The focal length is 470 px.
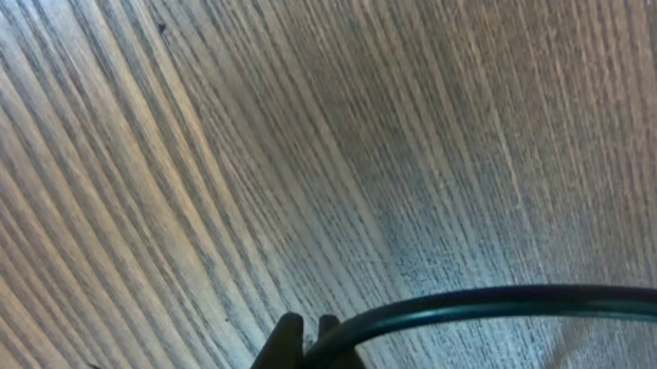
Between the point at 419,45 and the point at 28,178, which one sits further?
the point at 28,178

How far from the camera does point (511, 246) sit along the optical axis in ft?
0.402

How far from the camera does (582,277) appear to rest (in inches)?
4.95

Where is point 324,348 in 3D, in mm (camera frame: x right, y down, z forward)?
(-1, 27, 76)

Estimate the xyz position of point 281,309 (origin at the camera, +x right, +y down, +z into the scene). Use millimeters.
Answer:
(-14, 37, 138)

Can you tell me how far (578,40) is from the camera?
0.319ft

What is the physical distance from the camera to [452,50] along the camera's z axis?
0.100 meters

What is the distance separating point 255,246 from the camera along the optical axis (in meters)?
0.128

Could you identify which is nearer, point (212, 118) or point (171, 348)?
point (212, 118)

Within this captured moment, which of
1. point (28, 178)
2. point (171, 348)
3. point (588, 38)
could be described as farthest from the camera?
point (171, 348)

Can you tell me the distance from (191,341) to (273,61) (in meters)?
0.094

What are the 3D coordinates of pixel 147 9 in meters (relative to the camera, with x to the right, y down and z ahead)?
(-0.039, -0.038, 0.099)

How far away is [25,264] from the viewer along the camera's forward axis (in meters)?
0.137

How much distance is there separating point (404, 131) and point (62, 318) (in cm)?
12.2

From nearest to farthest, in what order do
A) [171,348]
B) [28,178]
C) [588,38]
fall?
[588,38] → [28,178] → [171,348]

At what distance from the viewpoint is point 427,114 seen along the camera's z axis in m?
0.107

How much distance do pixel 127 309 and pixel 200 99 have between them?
75mm

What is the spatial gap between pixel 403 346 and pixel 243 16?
10.3cm

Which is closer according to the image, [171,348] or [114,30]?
[114,30]

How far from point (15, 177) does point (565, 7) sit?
140 millimetres

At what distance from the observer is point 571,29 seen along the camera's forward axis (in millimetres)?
96

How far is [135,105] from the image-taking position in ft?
0.361
